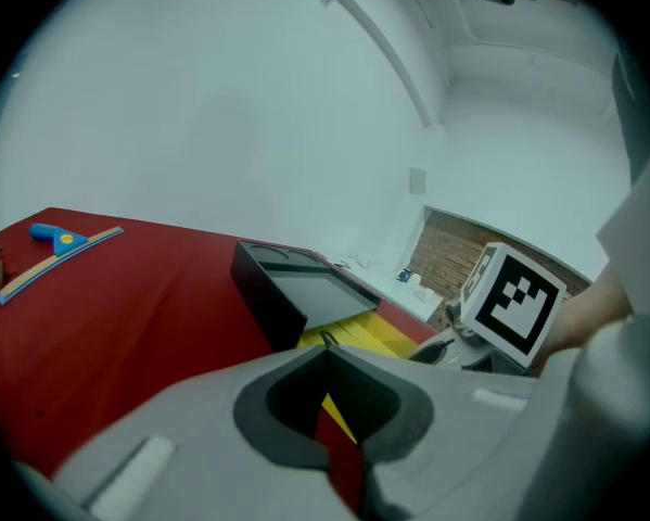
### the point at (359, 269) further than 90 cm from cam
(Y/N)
N

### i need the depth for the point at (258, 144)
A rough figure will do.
39 cm

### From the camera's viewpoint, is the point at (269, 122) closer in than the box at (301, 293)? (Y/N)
N

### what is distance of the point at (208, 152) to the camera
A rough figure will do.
33 cm

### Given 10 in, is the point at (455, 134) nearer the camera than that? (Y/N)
N

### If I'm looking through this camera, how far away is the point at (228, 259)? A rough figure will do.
33 cm

